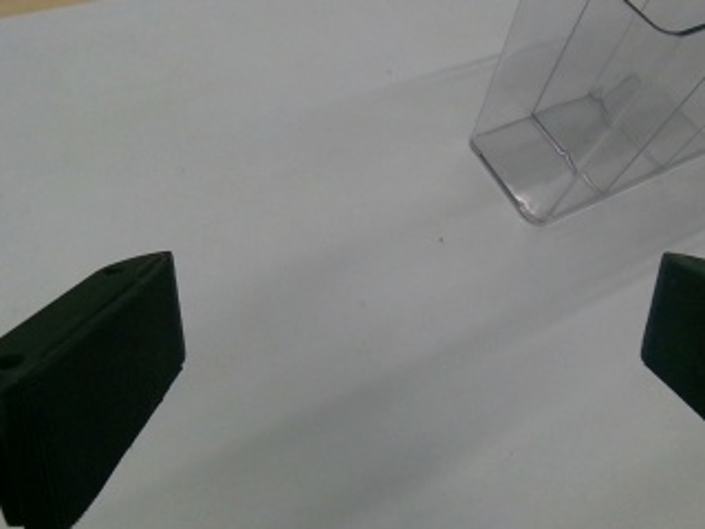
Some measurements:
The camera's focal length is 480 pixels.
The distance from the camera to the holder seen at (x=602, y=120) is 162 mm.
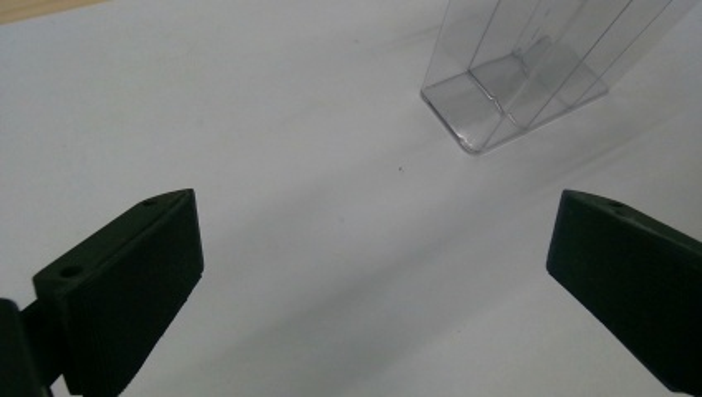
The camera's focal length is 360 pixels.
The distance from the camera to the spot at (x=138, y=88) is 224 mm.
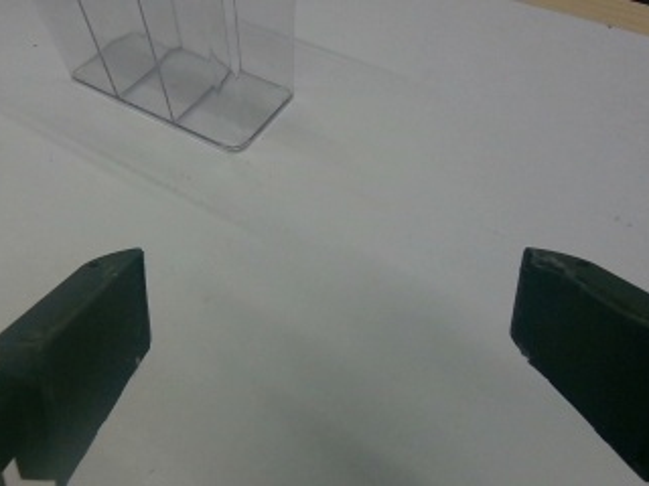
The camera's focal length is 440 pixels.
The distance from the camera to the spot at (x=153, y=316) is 170 mm.
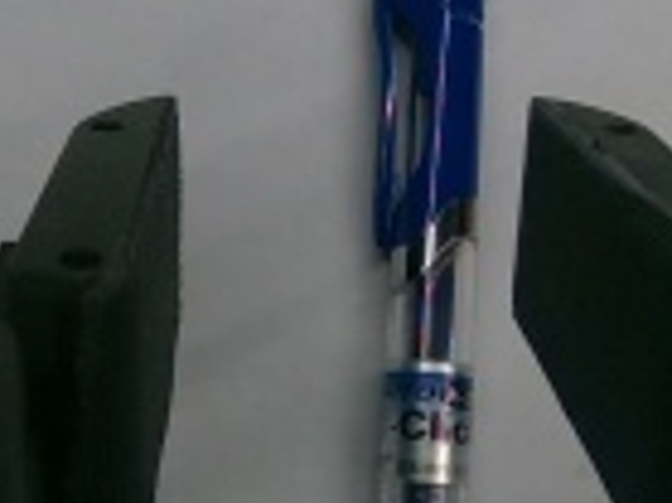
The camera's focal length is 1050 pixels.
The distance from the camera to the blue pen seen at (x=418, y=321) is 143 mm.
